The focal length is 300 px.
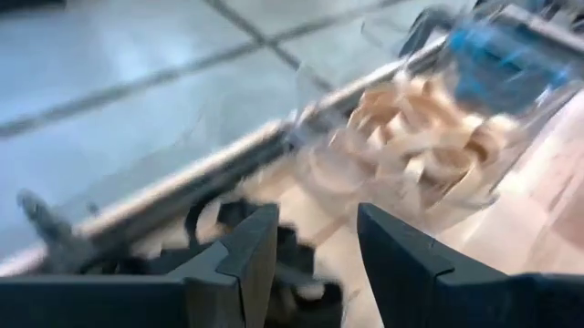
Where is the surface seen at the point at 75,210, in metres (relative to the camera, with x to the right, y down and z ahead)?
(-0.868, 0.177, 1.162)

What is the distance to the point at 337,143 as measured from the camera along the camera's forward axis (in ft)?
1.01

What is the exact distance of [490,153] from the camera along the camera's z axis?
0.27 meters

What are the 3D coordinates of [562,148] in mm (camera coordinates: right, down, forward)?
(353, -24, 385)

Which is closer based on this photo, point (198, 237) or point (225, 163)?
point (198, 237)

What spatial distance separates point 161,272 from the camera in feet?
0.60

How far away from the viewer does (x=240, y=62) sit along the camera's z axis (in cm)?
192.4

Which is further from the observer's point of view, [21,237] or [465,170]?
[21,237]

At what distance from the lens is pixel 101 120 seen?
1464 mm

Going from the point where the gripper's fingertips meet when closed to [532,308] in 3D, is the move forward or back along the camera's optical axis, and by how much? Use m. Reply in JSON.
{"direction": "back", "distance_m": 0.071}

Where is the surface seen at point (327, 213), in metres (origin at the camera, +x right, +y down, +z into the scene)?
(0.031, 0.044, 0.277)

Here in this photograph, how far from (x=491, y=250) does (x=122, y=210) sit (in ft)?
1.07

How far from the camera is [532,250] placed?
11.12 inches

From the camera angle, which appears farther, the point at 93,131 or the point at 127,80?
the point at 127,80

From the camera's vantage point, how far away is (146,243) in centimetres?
23.2

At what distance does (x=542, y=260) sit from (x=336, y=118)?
9.58 inches

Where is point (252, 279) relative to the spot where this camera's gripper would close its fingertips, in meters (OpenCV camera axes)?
(-0.019, 0.006, -0.043)

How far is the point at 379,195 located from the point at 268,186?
0.350 feet

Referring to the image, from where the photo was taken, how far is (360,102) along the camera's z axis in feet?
1.10

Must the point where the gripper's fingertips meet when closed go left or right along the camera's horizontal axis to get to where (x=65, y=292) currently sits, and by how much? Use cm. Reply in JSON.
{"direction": "left", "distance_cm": 3.7}

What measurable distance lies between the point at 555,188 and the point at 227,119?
4.714ft

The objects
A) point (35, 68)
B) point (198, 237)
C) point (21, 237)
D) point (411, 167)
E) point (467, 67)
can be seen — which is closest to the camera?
point (198, 237)

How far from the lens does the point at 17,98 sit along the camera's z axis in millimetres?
1473

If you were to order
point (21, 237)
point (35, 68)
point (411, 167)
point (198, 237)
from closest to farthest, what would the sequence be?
point (198, 237) < point (411, 167) < point (21, 237) < point (35, 68)

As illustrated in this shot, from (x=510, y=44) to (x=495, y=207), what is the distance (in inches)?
7.37

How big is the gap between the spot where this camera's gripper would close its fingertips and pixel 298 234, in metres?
0.15
